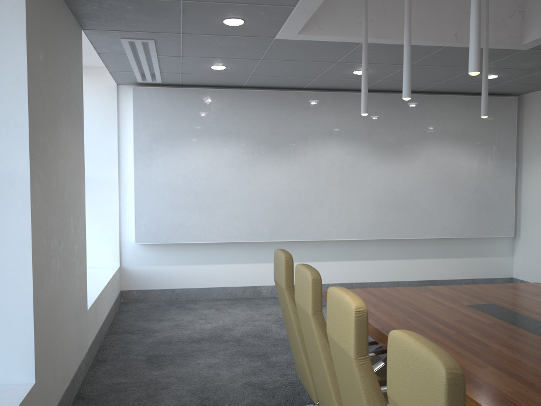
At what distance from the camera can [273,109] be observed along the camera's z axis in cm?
848

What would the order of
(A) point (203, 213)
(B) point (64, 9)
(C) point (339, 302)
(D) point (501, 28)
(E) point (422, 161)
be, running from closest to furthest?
1. (C) point (339, 302)
2. (B) point (64, 9)
3. (D) point (501, 28)
4. (A) point (203, 213)
5. (E) point (422, 161)

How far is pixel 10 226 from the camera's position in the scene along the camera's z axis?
3368 mm

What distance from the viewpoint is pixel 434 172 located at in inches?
355

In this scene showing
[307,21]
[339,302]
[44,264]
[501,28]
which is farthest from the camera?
[501,28]

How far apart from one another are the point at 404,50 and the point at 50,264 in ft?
10.8

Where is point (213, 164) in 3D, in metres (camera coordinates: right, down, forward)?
(-0.92, -0.62, 8.35)

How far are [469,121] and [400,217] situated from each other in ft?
6.78

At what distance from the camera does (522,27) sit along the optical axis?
5.91 metres

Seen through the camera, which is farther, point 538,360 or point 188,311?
point 188,311

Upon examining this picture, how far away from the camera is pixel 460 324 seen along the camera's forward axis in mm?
3804

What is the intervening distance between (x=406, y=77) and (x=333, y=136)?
14.4 feet

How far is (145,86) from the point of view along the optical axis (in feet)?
27.3

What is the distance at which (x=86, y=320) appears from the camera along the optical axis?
535cm

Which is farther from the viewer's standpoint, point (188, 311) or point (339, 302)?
point (188, 311)

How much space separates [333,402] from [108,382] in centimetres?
277

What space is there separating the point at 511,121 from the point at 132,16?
7.04 metres

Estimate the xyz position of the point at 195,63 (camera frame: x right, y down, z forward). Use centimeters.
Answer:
(-98, -183, 681)

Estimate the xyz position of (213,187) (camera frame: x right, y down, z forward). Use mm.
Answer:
(-916, -249, 8360)

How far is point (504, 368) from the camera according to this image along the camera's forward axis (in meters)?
2.90

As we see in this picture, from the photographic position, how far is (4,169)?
335 cm

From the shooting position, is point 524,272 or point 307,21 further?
point 524,272

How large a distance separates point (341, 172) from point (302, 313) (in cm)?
562
